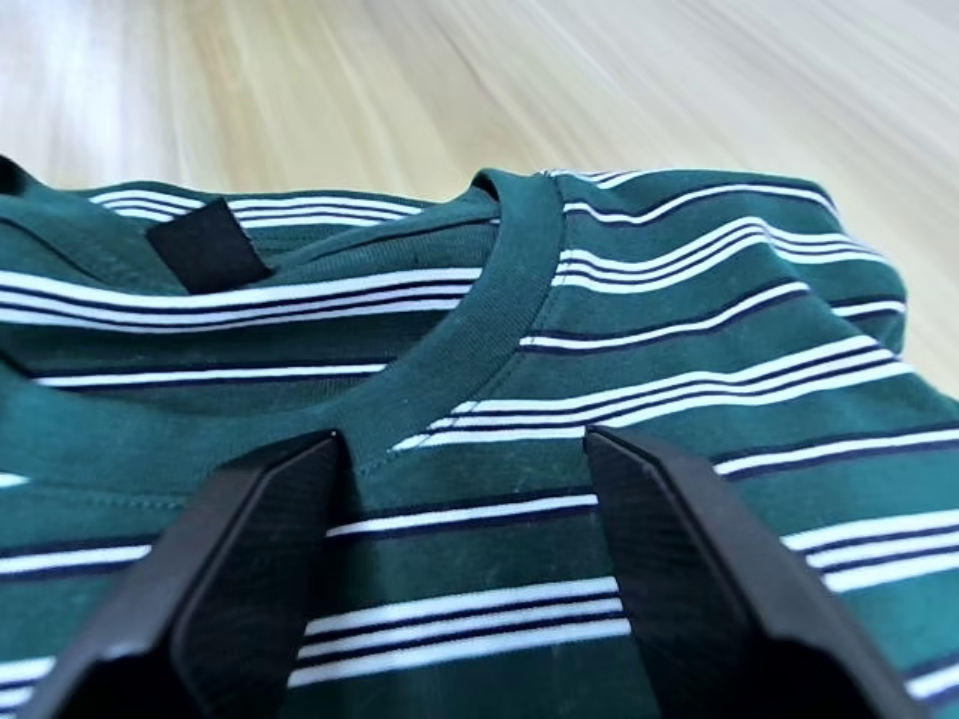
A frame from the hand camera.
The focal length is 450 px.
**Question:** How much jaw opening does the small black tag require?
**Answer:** 2 centimeters

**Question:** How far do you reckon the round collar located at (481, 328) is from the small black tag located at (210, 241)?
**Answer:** 7 centimeters

